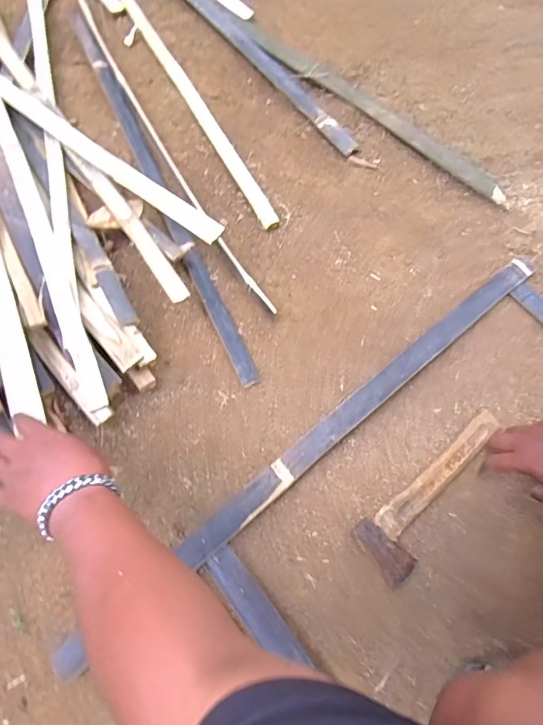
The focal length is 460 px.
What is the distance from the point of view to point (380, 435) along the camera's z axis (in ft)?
2.20

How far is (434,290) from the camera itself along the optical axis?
0.77 m

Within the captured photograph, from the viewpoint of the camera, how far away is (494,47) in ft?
3.51

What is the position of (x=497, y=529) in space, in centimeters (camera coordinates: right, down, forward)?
(30.7, 22.8, 62.6)

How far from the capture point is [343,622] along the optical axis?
0.56 m

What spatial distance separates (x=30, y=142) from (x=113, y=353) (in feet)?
1.53

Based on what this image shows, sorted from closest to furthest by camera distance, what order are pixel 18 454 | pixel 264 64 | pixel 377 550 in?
pixel 18 454
pixel 377 550
pixel 264 64

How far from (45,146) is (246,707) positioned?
2.816 ft

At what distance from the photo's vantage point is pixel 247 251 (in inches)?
30.71

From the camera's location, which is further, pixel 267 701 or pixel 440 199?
pixel 440 199

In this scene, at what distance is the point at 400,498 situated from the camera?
1.984ft

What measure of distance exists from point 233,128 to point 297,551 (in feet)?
2.56

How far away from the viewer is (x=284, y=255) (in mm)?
770

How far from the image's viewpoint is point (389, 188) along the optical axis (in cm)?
84.7

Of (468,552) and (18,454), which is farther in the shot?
(468,552)

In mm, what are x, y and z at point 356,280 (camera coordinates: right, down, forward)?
(136, -130, 764)

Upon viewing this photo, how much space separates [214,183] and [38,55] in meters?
0.44

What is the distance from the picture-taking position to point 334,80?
3.091 feet

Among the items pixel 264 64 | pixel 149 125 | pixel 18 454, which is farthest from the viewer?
pixel 264 64

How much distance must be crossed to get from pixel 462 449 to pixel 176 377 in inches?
16.38

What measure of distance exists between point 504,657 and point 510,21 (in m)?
1.29

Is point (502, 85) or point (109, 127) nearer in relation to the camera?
point (109, 127)

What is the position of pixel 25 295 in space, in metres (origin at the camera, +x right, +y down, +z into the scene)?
(-0.331, -0.089, 0.609)
